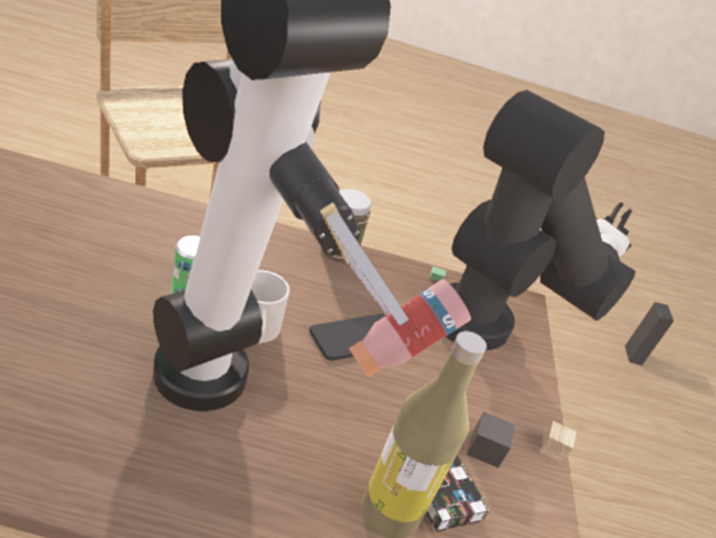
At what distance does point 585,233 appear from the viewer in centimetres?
109.4

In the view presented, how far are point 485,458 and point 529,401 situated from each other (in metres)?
0.164

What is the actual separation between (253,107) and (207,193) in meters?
1.928

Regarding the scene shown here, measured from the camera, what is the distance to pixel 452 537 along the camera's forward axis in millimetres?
854

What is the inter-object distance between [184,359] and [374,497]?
289 millimetres

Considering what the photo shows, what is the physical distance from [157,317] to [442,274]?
0.578 meters

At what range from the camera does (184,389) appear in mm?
887

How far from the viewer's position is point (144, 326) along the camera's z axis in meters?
1.008

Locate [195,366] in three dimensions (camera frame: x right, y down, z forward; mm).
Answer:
(-207, 124, 857)

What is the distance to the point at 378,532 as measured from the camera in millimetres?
827

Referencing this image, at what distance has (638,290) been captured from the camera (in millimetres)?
2665

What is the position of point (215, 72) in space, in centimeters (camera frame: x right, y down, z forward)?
(-13.8, -18.9, 65.8)

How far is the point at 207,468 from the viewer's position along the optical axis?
84.1 cm

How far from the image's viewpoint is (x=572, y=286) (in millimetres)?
1225

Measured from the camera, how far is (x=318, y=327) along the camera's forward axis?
42.83 inches

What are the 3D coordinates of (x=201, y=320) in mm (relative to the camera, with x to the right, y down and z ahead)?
(-195, 64, 836)

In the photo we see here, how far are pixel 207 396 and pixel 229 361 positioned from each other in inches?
2.34
